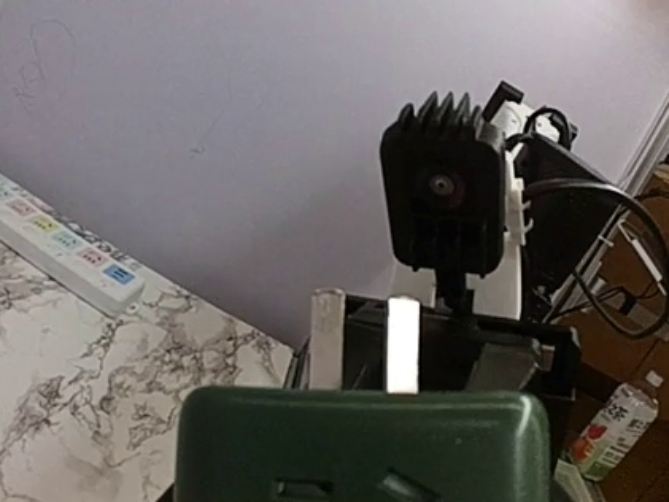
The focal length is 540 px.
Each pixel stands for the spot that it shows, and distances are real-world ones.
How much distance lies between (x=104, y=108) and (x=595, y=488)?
1024 mm

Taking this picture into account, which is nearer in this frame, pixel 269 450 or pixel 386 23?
pixel 269 450

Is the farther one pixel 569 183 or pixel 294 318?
pixel 294 318

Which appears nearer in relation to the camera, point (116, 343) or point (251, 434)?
point (251, 434)

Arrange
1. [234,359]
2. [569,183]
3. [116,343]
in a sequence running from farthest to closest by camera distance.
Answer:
[234,359]
[116,343]
[569,183]

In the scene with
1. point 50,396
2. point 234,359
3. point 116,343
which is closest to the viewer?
point 50,396

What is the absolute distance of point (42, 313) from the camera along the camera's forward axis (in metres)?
0.527

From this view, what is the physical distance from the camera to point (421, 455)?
6.6cm

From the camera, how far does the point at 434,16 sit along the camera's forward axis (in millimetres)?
683

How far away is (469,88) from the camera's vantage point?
2.315 feet

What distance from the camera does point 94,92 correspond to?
734 mm

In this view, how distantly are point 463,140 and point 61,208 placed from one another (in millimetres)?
800

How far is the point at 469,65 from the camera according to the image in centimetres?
69.9

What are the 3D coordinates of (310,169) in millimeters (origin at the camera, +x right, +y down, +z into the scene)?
(-34, -115, 750)

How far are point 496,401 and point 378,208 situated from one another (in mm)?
696

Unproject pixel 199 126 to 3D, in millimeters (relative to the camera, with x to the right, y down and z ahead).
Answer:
(-195, -177, 741)

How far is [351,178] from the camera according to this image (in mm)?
751

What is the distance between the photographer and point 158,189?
76.9cm

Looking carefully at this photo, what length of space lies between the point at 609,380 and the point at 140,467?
206.0 cm

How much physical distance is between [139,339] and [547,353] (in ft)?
1.694

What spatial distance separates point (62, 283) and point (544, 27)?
724 millimetres

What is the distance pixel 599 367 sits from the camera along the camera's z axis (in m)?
1.968

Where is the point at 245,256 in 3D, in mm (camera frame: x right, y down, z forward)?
(-131, 9, 788)
